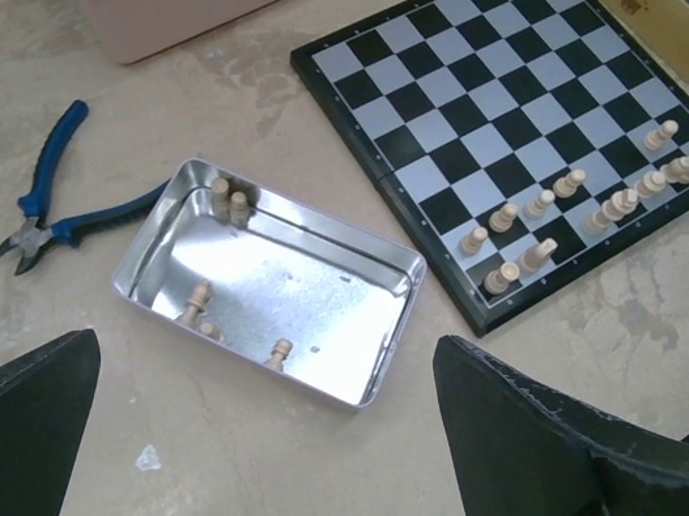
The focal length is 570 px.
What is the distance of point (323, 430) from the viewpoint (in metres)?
0.398

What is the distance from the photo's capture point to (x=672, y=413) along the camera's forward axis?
1.414ft

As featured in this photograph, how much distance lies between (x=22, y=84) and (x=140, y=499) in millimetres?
358

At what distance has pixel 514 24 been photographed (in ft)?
1.703

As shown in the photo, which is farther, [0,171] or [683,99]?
[683,99]

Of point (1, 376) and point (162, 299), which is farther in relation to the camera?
point (162, 299)

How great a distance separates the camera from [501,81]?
1.625 feet

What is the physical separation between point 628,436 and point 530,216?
0.383 meters

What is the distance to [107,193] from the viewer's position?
43.8cm

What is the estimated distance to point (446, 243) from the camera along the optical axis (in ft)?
1.440

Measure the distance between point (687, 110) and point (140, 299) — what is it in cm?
48.2

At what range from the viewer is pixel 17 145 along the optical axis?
44.3 centimetres

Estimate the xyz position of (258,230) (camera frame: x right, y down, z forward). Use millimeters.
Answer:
(-69, -22, 440)

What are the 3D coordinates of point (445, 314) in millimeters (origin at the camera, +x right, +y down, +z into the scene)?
(75, 42, 436)

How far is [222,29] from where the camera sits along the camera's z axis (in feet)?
1.652

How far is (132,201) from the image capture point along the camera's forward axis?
0.417 m

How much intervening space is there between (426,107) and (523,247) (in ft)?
0.460

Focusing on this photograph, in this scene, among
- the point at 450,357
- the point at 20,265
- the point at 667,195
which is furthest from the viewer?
the point at 667,195

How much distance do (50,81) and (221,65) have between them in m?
0.150

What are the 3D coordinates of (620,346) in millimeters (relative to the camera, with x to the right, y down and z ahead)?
(206, 67, 444)

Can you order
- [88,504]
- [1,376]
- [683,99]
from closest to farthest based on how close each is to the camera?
[1,376], [88,504], [683,99]

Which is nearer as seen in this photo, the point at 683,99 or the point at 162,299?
the point at 162,299

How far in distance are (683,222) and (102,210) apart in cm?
46.6
